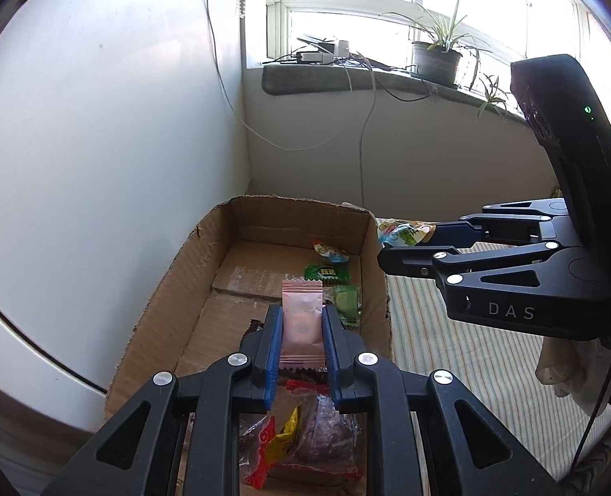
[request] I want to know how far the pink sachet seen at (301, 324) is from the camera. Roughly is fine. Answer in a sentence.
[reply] The pink sachet seen at (301, 324) appears at a camera distance of 12cm.
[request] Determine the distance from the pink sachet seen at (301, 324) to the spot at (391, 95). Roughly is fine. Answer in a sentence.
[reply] Measured point to point, the pink sachet seen at (301, 324) and the spot at (391, 95) are 54cm apart.
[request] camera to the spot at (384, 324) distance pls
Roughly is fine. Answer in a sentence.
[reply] From the look of it, the spot at (384, 324) is 16cm from the camera.
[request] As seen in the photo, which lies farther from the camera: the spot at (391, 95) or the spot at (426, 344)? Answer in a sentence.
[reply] Of the spot at (391, 95) and the spot at (426, 344), the one farther from the camera is the spot at (391, 95).
